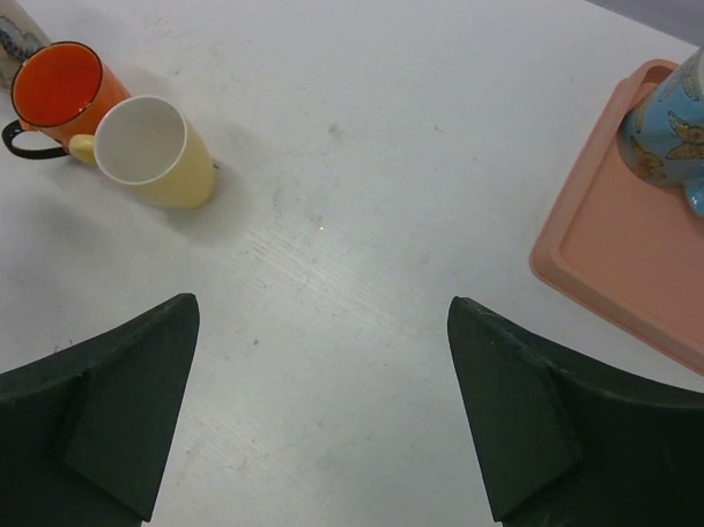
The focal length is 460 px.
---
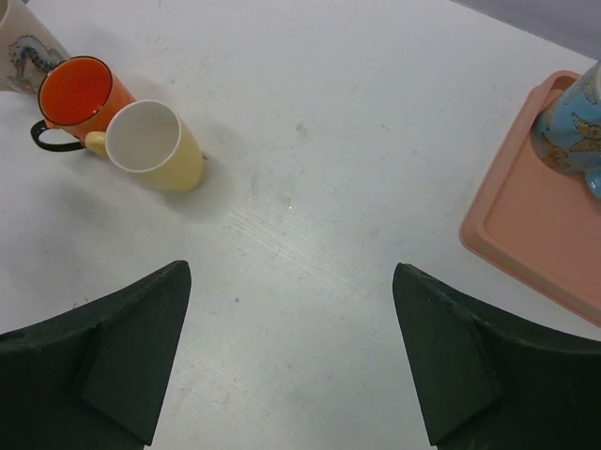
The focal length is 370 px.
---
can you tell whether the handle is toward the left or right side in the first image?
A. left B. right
A. left

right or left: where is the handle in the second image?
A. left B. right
A. left

